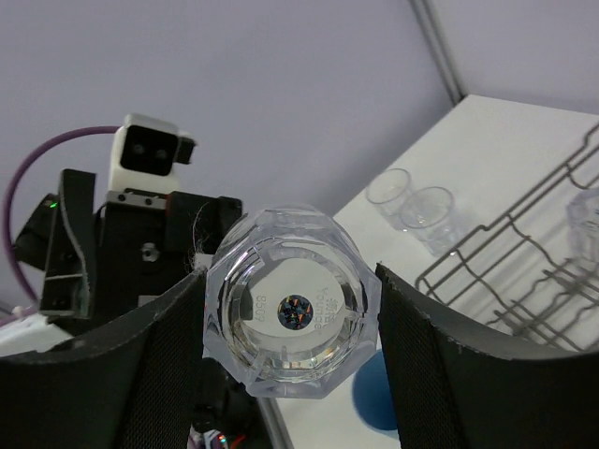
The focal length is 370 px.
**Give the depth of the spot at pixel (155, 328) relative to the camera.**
roughly 8.8 centimeters

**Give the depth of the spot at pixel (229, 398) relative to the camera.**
roughly 56.5 centimeters

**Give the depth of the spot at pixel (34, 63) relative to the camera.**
roughly 56.2 centimeters

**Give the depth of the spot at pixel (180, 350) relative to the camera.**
roughly 10.3 centimeters

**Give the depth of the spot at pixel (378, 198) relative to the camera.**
roughly 67.3 centimeters

